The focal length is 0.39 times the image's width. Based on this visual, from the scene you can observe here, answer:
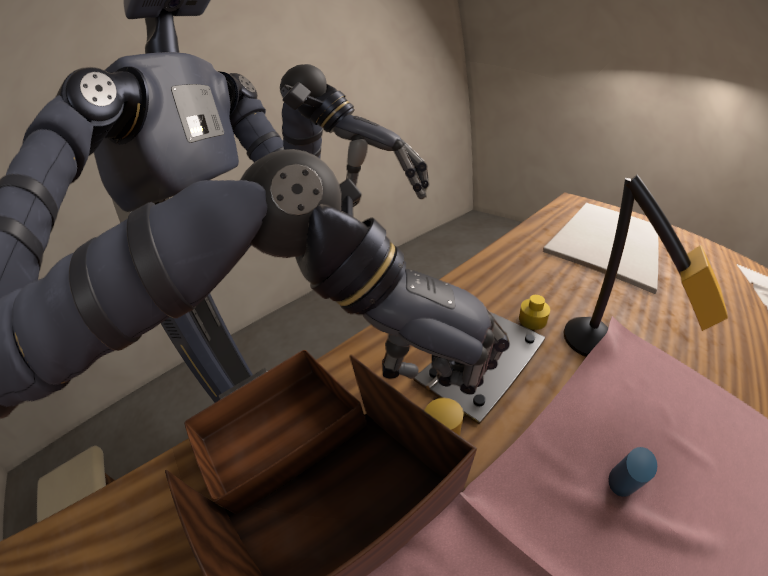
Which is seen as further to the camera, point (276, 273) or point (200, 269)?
point (276, 273)

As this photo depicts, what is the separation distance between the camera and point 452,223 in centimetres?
287.2

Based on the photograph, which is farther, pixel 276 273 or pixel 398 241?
pixel 398 241

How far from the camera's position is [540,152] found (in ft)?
7.399

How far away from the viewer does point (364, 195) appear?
2.118 m

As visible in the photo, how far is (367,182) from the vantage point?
2093 millimetres

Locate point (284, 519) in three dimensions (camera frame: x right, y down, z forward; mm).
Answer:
(-122, 285, 271)

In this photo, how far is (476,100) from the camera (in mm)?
2449

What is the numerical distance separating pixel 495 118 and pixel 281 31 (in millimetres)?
2077

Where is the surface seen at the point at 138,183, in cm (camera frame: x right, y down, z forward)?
(-40.1, -17.1, 34.4)

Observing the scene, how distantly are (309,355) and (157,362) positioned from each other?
5.488 ft

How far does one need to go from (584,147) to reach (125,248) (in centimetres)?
282.9

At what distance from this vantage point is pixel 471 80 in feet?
7.737

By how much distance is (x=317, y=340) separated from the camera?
64.58 inches

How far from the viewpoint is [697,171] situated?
1199 millimetres

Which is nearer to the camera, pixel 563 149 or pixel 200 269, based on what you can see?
pixel 200 269

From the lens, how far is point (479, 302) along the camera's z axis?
0.236 metres

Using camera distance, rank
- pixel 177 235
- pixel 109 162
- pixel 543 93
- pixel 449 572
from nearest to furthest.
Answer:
pixel 177 235 < pixel 449 572 < pixel 109 162 < pixel 543 93

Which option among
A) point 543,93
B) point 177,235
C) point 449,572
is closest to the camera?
point 177,235

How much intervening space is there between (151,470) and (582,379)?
72.4cm

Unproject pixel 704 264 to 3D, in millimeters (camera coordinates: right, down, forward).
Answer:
(432, -32, 228)

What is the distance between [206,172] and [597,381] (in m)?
0.754

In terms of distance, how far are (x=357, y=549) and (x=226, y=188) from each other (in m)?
0.366
